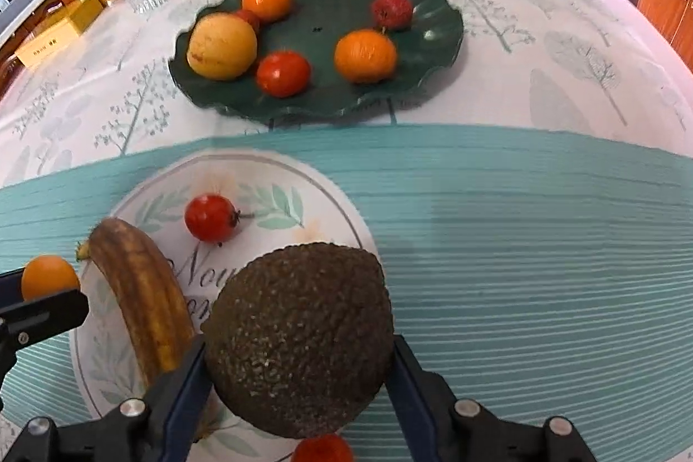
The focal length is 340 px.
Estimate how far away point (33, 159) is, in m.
0.283
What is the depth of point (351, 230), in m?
0.179
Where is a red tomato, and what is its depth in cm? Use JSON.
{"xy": [283, 72], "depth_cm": 19.8}
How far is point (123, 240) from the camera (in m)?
0.167
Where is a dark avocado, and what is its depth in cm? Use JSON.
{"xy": [298, 329], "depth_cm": 8.8}
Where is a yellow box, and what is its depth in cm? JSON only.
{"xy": [69, 22], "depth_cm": 37.8}
